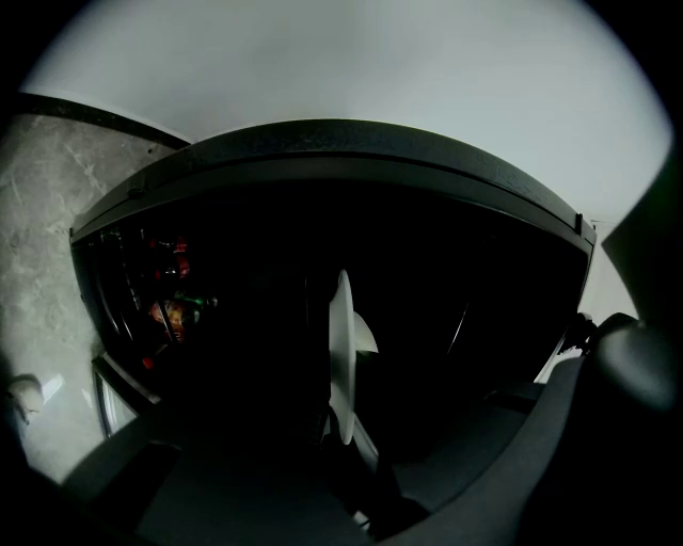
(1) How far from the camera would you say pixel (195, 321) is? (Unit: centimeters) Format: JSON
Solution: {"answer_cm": 26.1}
